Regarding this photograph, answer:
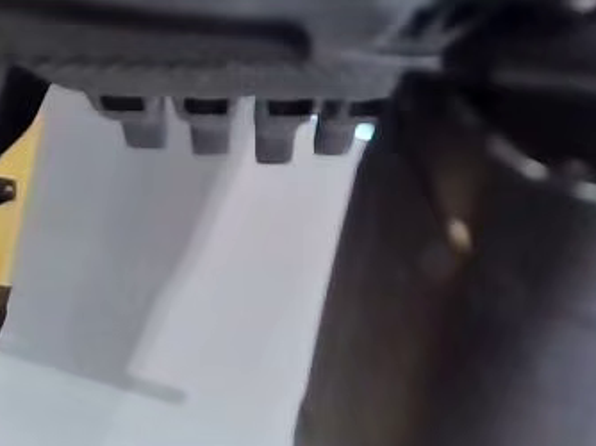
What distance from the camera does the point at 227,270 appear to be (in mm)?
721

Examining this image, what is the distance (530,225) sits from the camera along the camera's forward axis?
0.04m

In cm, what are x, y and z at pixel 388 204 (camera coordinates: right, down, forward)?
(0.9, -0.2, 5.4)

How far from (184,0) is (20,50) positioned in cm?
2.2

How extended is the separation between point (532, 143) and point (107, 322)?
2.578 ft

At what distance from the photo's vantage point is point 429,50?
5.5 centimetres

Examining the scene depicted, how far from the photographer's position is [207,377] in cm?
80.6

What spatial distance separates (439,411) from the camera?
0.05 meters

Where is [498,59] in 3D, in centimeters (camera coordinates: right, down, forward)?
(1.9, -1.6, 5.3)

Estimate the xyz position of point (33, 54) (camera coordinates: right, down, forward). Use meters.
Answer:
(-0.030, -0.019, 0.057)

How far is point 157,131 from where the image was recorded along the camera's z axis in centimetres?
10.7

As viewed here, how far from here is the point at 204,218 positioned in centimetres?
68.5

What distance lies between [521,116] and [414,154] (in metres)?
0.01

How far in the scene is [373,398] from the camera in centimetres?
5.9

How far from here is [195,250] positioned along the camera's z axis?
2.321 ft

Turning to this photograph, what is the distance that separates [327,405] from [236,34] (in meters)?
0.05
